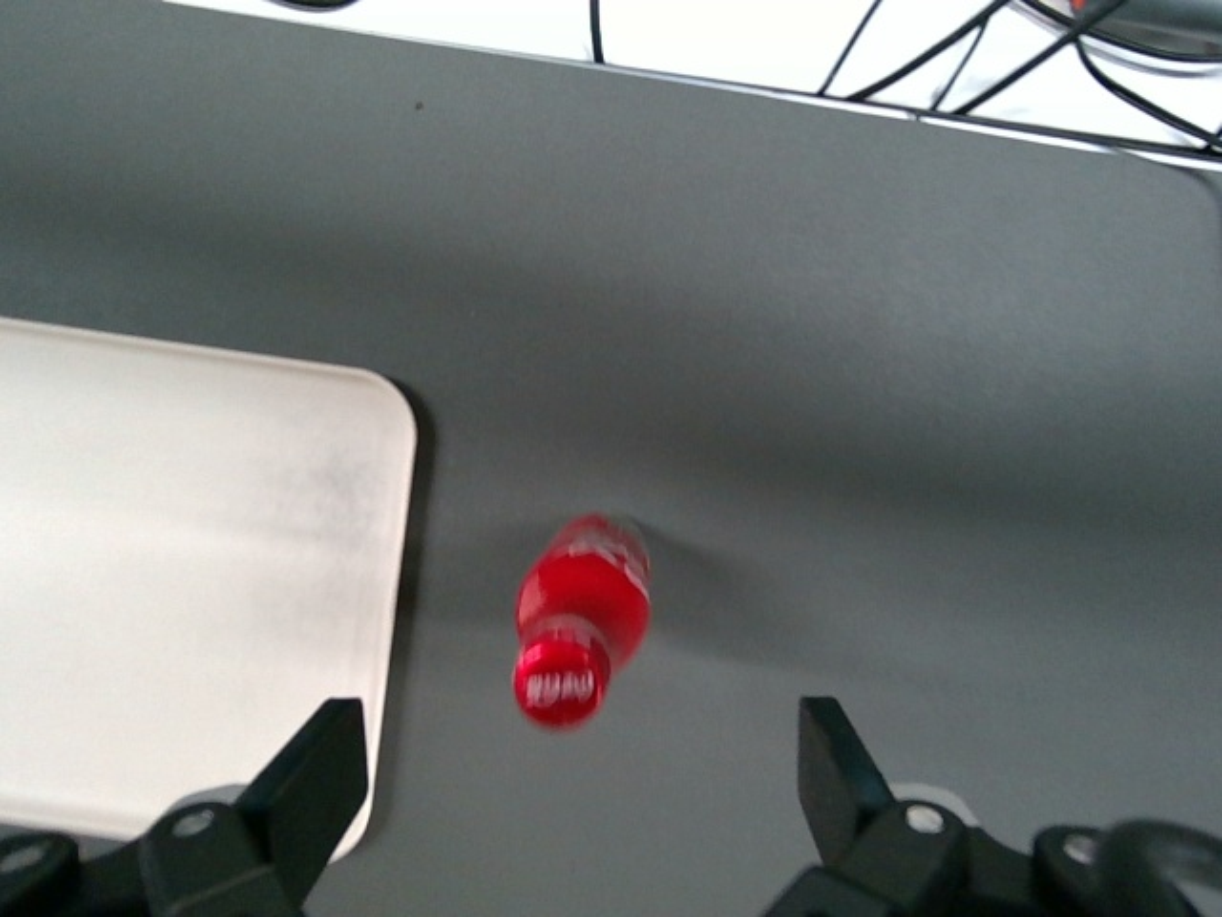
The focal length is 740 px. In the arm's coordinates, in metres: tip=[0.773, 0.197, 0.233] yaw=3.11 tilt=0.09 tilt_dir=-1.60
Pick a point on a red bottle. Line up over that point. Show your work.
Red bottle: pixel (583, 597)
Spot straight below the gripper: (589, 624)
Gap right in the picture ≈ -0.003 m
Gap up in the picture ≈ 0.003 m
Picture right, in the arm's axes = (cos(yaw), sin(yaw)) = (cos(3.11), sin(3.11)) = (-1.000, 0.032)
Picture up, in the arm's axes = (-sin(yaw), cos(yaw)) = (-0.032, -1.000)
Move = gap right * picture right + gap up * picture up = -0.003 * (-1.000, 0.032) + 0.003 * (-0.032, -1.000) = (0.003, -0.003) m
Goal = tip + move = (0.773, 0.197) + (0.003, -0.003) = (0.776, 0.194) m
Length of the move = sqrt(0.003^2 + (-0.003)^2) = 0.004 m
Lined up to begin with (within 0.02 m)? 0.004 < 0.02, so yes
